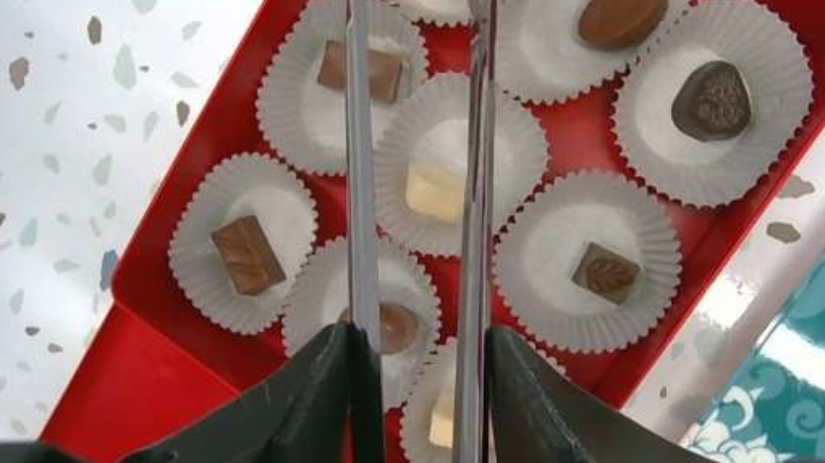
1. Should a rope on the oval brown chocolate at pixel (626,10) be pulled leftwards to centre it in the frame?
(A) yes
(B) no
(A)
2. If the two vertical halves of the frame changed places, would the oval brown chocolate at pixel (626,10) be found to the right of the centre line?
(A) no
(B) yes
(A)
